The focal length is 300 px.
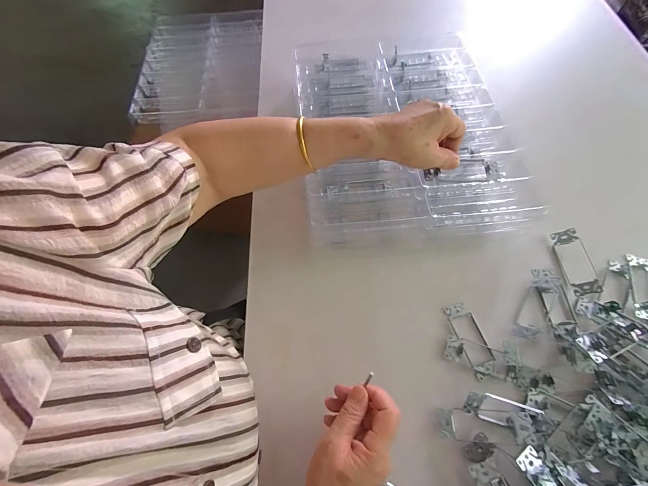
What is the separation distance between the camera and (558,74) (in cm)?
87.0

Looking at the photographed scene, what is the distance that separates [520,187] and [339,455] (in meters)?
0.440

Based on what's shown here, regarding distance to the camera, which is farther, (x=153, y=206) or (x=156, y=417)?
(x=153, y=206)

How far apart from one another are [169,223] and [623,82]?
3.687 feet

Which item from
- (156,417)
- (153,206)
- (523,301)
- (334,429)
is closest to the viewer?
(156,417)

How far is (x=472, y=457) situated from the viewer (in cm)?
36.3

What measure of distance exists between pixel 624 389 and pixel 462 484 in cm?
24.0

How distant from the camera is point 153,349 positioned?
227mm

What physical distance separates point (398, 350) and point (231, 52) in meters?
0.907

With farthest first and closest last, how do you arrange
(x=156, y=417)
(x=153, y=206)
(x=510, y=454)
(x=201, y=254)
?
(x=201, y=254)
(x=510, y=454)
(x=153, y=206)
(x=156, y=417)

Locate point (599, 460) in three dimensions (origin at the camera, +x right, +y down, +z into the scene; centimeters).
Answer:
(34.1, 26.8, 37.4)

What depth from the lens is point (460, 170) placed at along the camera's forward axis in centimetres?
49.6

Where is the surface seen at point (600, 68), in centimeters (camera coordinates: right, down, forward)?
(74.0, -46.8, 81.1)

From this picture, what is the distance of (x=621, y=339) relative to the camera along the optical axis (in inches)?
16.23

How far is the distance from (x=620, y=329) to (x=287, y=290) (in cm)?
47.6

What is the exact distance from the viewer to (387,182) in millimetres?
483

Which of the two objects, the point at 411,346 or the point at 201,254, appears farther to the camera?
the point at 201,254

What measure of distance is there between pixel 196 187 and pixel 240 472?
10.95 inches

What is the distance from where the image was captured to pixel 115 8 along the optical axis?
2045 mm

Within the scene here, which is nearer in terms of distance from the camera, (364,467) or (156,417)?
(156,417)

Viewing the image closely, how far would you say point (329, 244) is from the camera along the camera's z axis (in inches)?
19.40

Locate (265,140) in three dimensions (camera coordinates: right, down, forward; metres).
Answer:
(-0.064, -0.113, 0.334)

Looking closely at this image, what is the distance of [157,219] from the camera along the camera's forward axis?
0.279 meters
